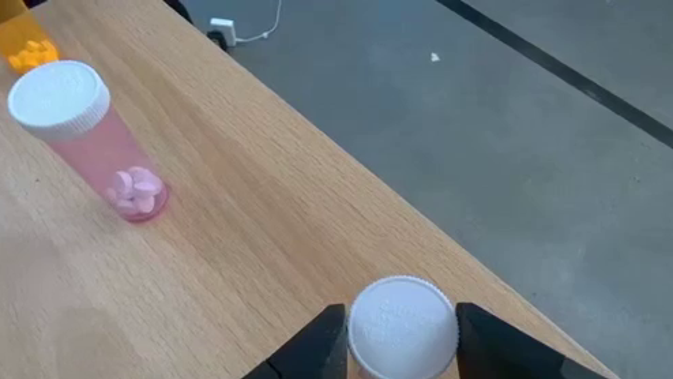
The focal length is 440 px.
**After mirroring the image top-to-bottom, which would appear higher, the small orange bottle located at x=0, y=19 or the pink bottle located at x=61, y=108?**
The pink bottle

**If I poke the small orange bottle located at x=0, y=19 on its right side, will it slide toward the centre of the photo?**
No

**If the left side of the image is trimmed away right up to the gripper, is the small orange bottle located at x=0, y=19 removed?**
Yes

